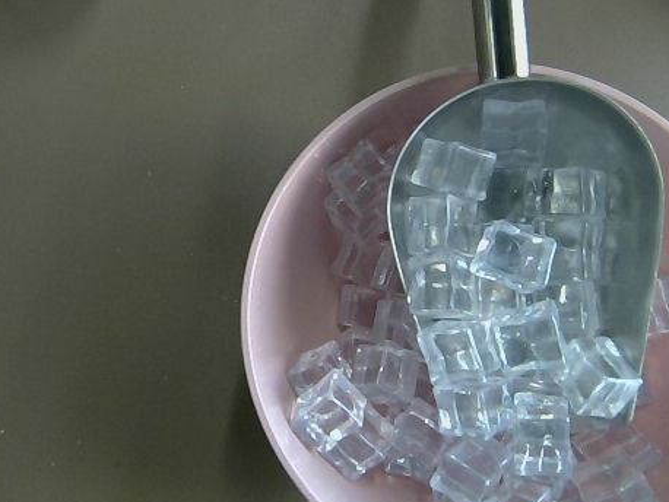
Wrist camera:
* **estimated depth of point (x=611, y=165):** 26.6 cm
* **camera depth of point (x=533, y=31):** 37.7 cm
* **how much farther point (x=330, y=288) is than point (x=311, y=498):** 9.0 cm
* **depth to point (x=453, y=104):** 25.8 cm
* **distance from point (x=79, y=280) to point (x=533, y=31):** 28.2 cm
